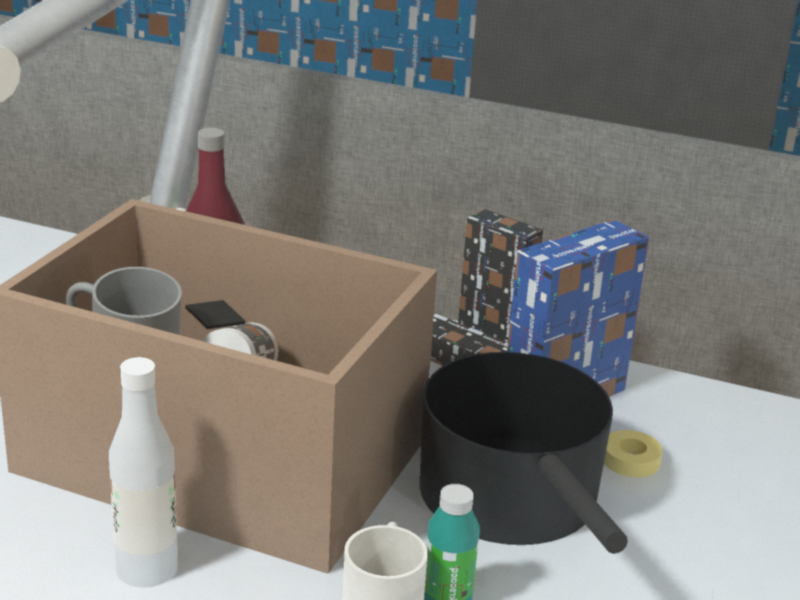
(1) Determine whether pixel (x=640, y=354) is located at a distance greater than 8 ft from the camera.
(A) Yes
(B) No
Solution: (B)
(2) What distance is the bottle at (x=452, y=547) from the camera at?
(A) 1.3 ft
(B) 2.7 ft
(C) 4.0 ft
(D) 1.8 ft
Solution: (C)
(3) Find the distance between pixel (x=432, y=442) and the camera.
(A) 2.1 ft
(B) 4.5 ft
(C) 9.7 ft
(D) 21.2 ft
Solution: (B)
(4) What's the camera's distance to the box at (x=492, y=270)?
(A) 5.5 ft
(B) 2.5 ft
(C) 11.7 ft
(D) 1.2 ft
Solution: (A)
